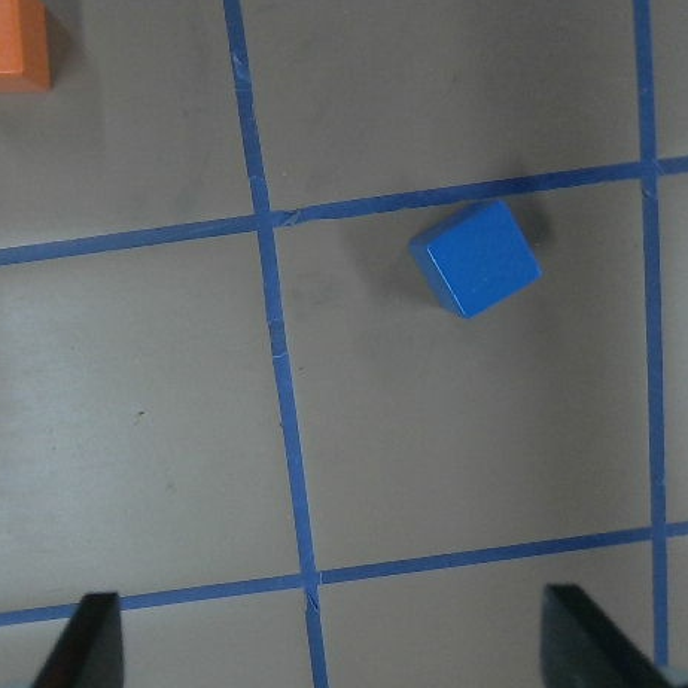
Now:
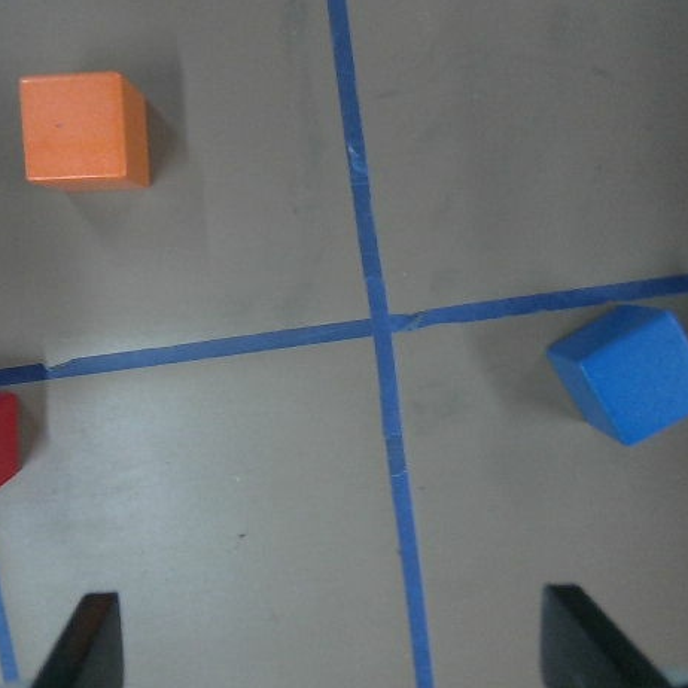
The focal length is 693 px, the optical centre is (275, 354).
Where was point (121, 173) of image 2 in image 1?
[18, 70]
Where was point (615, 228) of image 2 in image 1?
[467, 135]
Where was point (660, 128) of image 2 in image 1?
[506, 45]
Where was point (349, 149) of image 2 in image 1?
[233, 58]
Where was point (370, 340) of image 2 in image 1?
[254, 234]
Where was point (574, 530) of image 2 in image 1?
[433, 404]
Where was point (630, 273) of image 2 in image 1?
[480, 175]
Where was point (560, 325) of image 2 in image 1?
[420, 221]
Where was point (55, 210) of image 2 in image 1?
out of view
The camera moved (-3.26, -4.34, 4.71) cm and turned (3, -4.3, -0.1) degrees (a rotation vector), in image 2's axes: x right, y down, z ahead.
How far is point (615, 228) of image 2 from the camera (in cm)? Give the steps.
In image 1: (467, 135)
Lens distortion: small
Without the rotation = (467, 135) rotated by (-3, 4.3, 0.1) degrees = (521, 170)
Disparity in x = 521 - 615 = -94 px
Pixels from centre = 521 - 275 = 246 px
Depth = (focal length · move right - pixels from centre · move ahead) / disparity = (693 · (-3.26) - 246 · 4.71) / (-94) = (-2259.18 - 1158.66) / (-94) = -3417.84 / (-94) = 36.4 cm
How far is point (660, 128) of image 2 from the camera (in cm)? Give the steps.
In image 1: (506, 45)
Lens distortion: small
Without the rotation = (506, 45) rotated by (-3, 4.3, 0.1) degrees = (560, 80)
Disparity in x = 560 - 660 = -100 px
Pixels from centre = 560 - 275 = 285 px
Depth = (focal length · move right - pixels from centre · move ahead) / disparity = (693 · (-3.26) - 285 · 4.71) / (-100) = (-2259.18 - 1342.35) / (-100) = -3601.53 / (-100) = 36.0 cm
